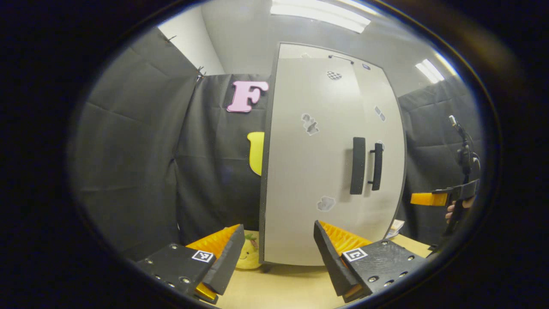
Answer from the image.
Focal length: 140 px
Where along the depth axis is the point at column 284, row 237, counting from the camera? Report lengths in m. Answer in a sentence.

It's about 0.329 m away.

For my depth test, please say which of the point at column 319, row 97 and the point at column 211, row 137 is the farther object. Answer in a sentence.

The point at column 211, row 137, it's more distant.

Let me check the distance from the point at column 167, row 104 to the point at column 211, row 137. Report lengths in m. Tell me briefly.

0.452 m

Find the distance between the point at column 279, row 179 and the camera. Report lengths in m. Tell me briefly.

0.347 m from the camera.

